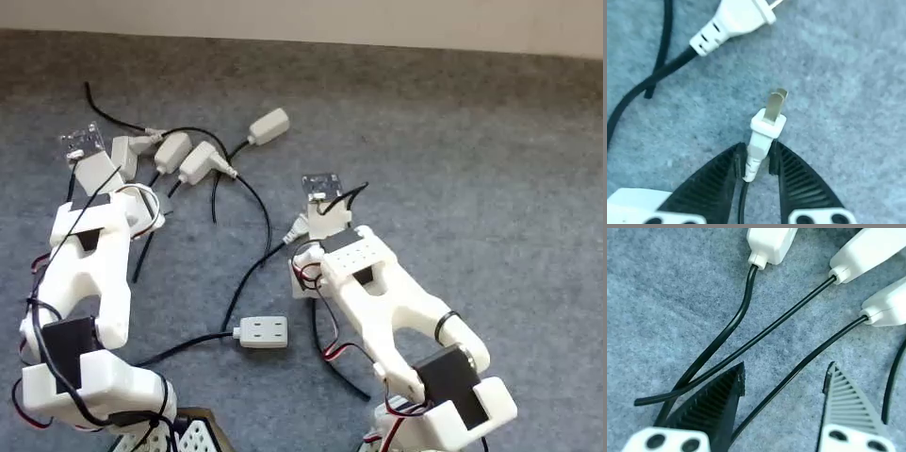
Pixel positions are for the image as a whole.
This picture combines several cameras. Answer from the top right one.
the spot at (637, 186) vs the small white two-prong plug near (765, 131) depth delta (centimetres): 3.6
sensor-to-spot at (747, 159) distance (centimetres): 11.6
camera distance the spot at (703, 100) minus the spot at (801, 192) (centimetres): 2.6
